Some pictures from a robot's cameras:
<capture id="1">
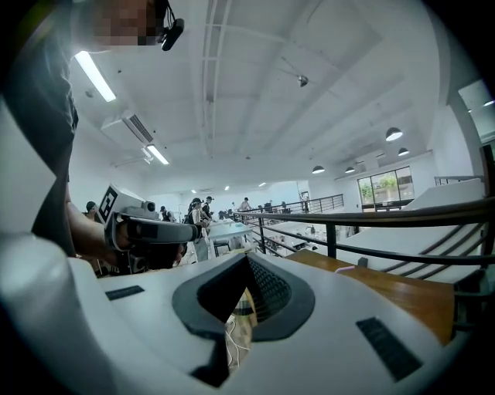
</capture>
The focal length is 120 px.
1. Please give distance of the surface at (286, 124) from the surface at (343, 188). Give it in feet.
19.0
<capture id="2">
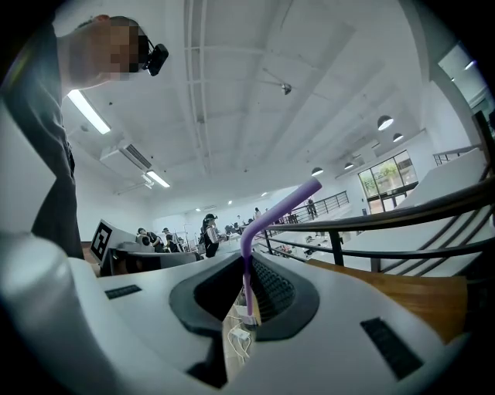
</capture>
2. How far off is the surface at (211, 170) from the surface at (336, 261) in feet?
15.7
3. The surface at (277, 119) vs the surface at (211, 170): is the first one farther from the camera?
No.
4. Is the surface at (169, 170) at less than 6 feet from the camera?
No.
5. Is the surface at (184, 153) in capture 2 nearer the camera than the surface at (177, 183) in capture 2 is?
Yes.
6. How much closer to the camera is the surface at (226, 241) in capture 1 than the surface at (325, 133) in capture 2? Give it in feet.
4.4
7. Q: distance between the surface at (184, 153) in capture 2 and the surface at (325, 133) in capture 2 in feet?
17.9
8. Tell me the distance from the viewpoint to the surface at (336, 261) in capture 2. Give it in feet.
2.3
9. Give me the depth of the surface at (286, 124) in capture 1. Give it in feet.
11.7
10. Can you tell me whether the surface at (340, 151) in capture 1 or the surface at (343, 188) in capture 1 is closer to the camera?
surface at (340, 151) in capture 1
